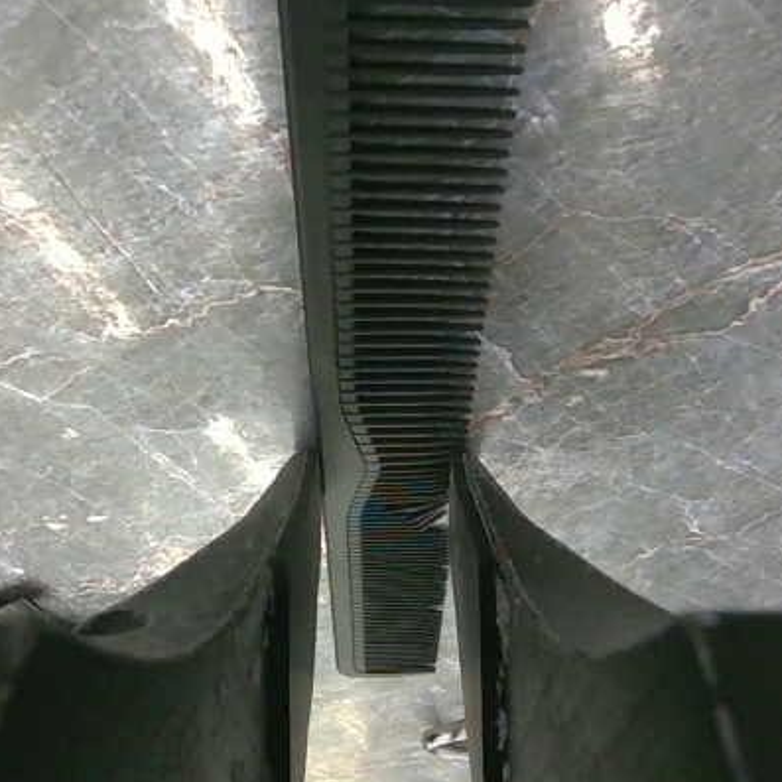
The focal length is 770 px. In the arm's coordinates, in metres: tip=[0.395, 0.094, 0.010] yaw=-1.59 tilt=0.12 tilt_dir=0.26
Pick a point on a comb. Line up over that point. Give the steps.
Comb: pixel (406, 241)
Going straight down, the gripper lands at: (387, 468)
Gap right in the image ~ 0.004 m
Gap up in the image ~ 0.054 m
Image right, in the arm's axes = (cos(yaw), sin(yaw)) = (cos(-1.59), sin(-1.59)) = (-0.019, -1.000)
Image up, in the arm's axes = (-sin(yaw), cos(yaw)) = (1.000, -0.019)
Move = gap right * image right + gap up * image up = 0.004 * (-0.019, -1.000) + 0.054 * (1.000, -0.019) = (0.054, -0.005) m
Goal = tip + move = (0.395, 0.094) + (0.054, -0.005) = (0.449, 0.089) m
Distance to move = sqrt(0.054**2 + (-0.005)**2) = 0.054 m
Lined up before the move (within 0.02 m)? 0.054 >= 0.02, so no
